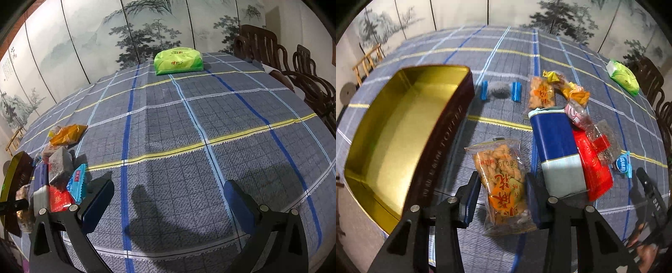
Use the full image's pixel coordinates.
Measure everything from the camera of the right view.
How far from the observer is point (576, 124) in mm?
154

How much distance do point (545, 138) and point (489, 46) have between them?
303mm

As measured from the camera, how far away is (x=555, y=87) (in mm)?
199

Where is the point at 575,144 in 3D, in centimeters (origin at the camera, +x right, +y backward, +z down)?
(9.4, -15.0, 0.3)

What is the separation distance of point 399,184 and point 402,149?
5.5 centimetres

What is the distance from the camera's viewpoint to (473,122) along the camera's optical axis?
0.18 metres

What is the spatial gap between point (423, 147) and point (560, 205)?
0.12 meters

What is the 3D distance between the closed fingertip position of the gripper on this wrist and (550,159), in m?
0.06

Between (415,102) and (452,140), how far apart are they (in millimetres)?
122

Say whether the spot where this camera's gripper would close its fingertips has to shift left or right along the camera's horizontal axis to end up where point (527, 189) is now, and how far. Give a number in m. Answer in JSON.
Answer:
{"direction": "right", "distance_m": 0.020}

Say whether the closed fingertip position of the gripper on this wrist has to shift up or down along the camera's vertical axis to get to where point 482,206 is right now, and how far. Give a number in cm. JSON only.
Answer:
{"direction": "down", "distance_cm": 3.8}

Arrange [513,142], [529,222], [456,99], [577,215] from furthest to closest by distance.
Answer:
1. [456,99]
2. [513,142]
3. [529,222]
4. [577,215]

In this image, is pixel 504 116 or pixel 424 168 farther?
pixel 504 116

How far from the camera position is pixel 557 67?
25.5cm

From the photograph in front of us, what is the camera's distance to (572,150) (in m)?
0.15

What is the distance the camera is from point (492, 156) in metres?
0.11

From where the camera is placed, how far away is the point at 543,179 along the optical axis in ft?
0.49

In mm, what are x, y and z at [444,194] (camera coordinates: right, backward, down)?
(-72, -137, 63)

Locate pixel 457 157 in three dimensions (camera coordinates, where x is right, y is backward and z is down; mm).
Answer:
(-58, -157, 19)

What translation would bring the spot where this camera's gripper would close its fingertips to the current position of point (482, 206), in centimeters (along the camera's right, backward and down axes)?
(-2.3, -0.5, 3.9)

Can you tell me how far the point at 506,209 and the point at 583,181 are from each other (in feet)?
0.35

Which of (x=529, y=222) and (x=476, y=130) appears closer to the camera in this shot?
(x=529, y=222)

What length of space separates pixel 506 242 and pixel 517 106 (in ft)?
0.62

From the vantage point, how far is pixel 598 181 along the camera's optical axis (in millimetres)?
139

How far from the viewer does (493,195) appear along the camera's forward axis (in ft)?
0.32

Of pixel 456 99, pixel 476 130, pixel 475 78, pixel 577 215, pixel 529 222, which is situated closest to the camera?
pixel 577 215
